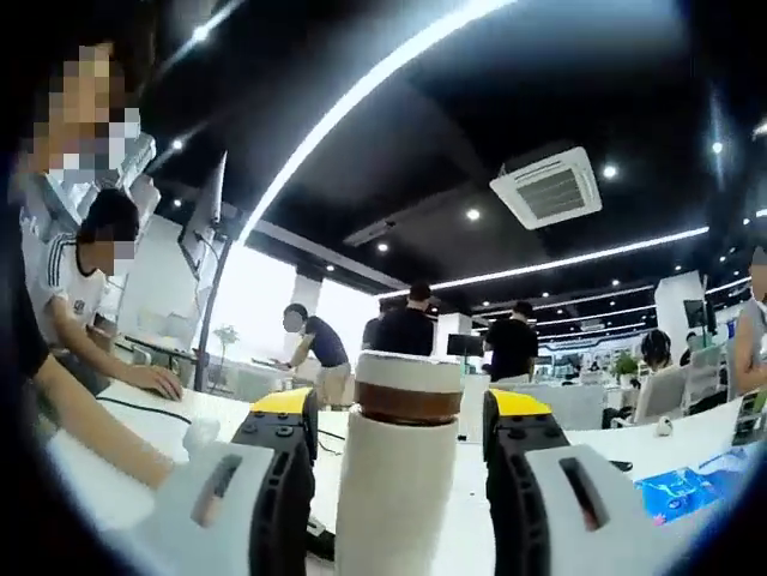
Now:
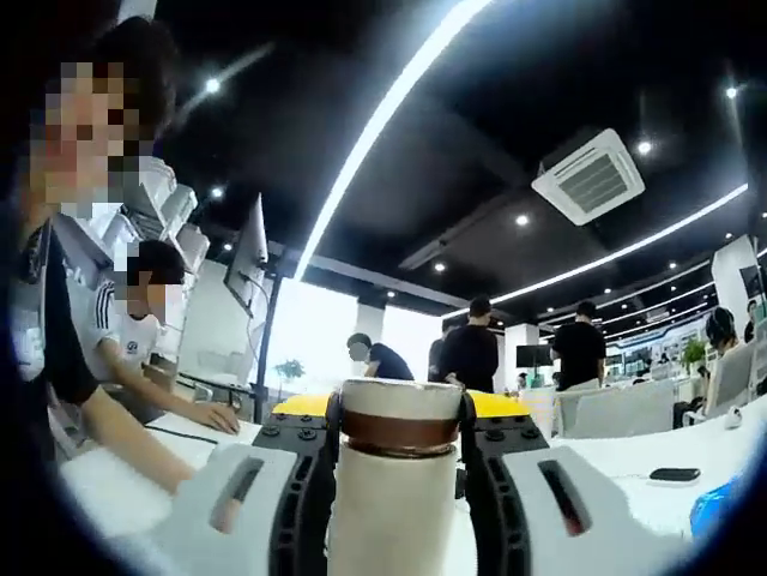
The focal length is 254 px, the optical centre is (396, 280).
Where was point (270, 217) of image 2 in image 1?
[227, 177]
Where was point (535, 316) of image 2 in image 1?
[469, 307]
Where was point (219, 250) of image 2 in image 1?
[169, 205]
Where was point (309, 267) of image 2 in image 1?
[254, 231]
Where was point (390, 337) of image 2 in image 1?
[324, 311]
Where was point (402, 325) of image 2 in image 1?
[337, 300]
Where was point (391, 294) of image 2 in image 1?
[330, 268]
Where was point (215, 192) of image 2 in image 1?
[175, 144]
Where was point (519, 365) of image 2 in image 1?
[449, 352]
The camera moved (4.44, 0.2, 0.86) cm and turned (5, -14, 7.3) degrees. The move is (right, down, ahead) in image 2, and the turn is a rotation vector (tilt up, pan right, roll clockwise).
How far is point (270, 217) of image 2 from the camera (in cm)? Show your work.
In image 1: (227, 177)
Lens distortion: too large to triangulate
Depth by eye ≈ 316.0 cm
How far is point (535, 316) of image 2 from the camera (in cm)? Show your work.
In image 1: (469, 307)
Lens distortion: too large to triangulate
Depth by eye ≈ 508.5 cm
